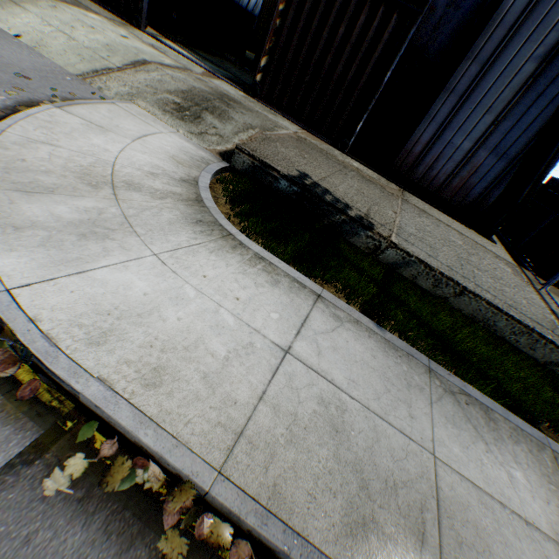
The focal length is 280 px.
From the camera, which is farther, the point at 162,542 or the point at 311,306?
the point at 311,306

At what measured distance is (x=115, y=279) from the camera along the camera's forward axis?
2.88 metres

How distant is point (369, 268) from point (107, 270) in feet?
13.9

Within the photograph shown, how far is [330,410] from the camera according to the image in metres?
2.82

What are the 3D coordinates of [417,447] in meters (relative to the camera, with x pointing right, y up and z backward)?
(1.45, -1.76, -2.93)

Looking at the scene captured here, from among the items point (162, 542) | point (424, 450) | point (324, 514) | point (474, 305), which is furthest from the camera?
point (474, 305)

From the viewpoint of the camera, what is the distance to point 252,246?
4.39 metres

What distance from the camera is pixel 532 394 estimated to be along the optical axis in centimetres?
481

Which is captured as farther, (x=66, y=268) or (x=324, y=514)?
(x=66, y=268)

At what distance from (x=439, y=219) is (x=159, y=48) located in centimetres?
1227

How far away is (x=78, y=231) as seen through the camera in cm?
314

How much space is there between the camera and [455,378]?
13.4 ft

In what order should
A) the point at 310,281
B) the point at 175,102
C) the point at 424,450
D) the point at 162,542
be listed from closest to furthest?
the point at 162,542 → the point at 424,450 → the point at 310,281 → the point at 175,102

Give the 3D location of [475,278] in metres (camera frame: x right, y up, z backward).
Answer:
(4.41, 0.03, -6.29)

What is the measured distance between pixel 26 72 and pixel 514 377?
11.4 m

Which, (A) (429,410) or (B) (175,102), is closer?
(A) (429,410)

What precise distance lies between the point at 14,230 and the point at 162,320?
5.77 feet

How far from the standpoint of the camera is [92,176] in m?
3.98

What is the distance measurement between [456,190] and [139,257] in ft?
36.4

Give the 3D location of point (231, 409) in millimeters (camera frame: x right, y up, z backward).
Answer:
(-411, -1119, -2412)

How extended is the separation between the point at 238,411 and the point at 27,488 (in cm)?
140

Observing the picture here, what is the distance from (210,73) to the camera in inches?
451

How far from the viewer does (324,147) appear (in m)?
10.2
